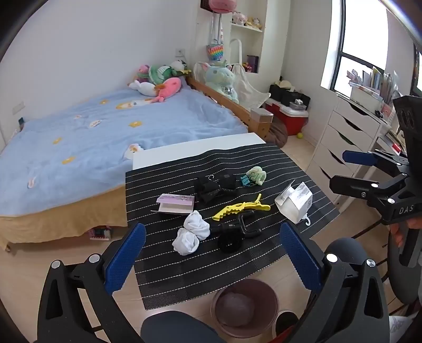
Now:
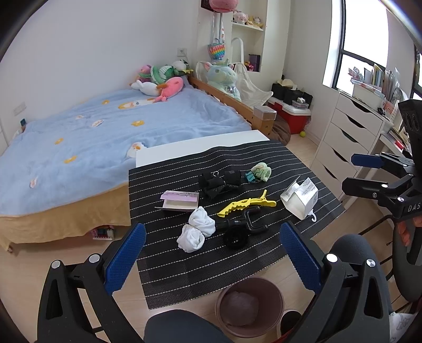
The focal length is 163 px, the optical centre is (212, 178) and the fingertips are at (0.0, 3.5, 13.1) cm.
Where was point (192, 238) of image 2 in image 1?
[187, 242]
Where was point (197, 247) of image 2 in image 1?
[192, 251]
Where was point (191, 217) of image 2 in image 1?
[186, 221]
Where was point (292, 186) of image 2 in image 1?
[286, 190]
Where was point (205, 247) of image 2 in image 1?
[200, 250]
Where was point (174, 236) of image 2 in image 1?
[170, 238]
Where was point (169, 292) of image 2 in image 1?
[165, 294]
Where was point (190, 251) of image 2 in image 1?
[185, 254]
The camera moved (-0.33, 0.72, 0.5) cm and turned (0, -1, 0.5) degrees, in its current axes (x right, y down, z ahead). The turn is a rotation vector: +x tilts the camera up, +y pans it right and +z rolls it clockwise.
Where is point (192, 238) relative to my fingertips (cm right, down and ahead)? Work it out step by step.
In image 1: (187, 242)
Lens distortion: small
Without the rotation = (187, 242) rotated by (0, 1, -0.5) degrees = (190, 242)
Shift in y = 242 − 238 = 4 px, too small to triangulate
Estimated depth ≈ 20.1 cm
Right of the camera ≈ -2.6 cm
Down from the camera ≈ 7.8 cm
Offset = (right, down, depth) − fingertips = (-2.6, 7.8, 20.1) − (0.0, 3.5, 13.1) = (-2.6, 4.3, 7.0) cm
Between the fingers? no
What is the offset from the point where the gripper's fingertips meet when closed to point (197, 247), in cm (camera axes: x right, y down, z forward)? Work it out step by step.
In image 1: (192, 251)
Lens distortion: small
Without the rotation = (192, 251) rotated by (0, 1, -0.5) degrees = (196, 251)
Shift in y = 251 − 247 = 4 px, too small to triangulate
Estimated depth ≈ 19.6 cm
Right of the camera ≈ -2.0 cm
Down from the camera ≈ 8.9 cm
Offset = (right, down, depth) − fingertips = (-2.0, 8.9, 19.6) − (0.0, 3.5, 13.1) = (-2.0, 5.4, 6.5) cm
Between the fingers? no
